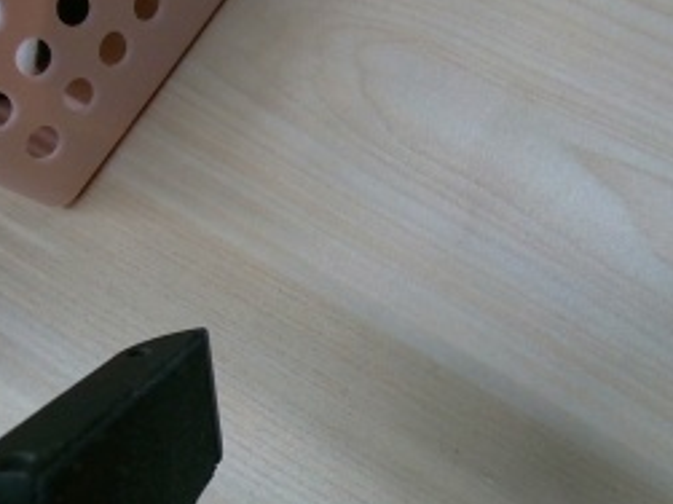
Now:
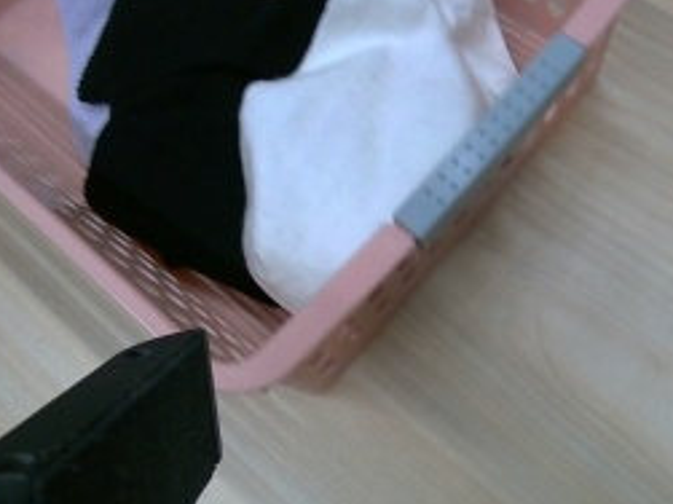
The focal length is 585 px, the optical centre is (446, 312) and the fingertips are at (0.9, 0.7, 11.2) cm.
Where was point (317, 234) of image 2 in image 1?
out of view
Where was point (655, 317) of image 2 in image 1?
[520, 34]
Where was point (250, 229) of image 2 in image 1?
out of view
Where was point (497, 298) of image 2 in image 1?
[300, 45]
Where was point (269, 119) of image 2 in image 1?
out of view
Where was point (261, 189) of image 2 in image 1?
out of view
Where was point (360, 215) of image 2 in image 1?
out of view
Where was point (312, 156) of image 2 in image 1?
out of view
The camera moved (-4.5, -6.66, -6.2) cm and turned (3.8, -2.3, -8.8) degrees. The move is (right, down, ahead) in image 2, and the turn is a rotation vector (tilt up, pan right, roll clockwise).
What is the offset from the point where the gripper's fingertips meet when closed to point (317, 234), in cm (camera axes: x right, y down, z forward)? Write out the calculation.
Match in image 1: out of view, so can't triangulate
Depth by eye: about 19.6 cm
Right of the camera = (x - centre x) * depth / focal length = (317 - 446) * 19.6 / 585 = -4.3 cm
Down from the camera = (y - centre y) * depth / focal length = (234 - 312) * 19.6 / 585 = -2.6 cm
Offset = (right, down, depth) - fingertips = (-4.3, -2.6, 19.6) - (0.9, 0.7, 11.2) = (-5.2, -3.3, 8.4) cm
Between the fingers? no
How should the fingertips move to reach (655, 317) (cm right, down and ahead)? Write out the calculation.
Match in image 1: (520, 34)
Lens distortion: small
Corrected for the turn = (520, 34) rotated by (-3.8, 2.3, 8.8) degrees = (579, 94)
Parallax in y = 94 - 317 = -223 px
Pixels from centre = 94 - 312 = -218 px
Depth = (focal length * move down - pixels from centre * move ahead) / parallax = (585 * (-6.66) - (-218) * (-6.2)) / (-223) = (-3896.1 - 1351.6) / (-223) = -5247.7 / (-223) = 23.5 cm
Right of the camera = (x - centre x) * depth / focal length = (655 - 446) * 23.5 / 585 = 8.4 cm
Down from the camera = (y - centre y) * depth / focal length = (317 - 312) * 23.5 / 585 = 0.2 cm
Offset = (right, down, depth) - fingertips = (8.4, 0.2, 23.5) - (0.9, 0.7, 11.2) = (7.5, -0.5, 12.3) cm
Between the fingers? no
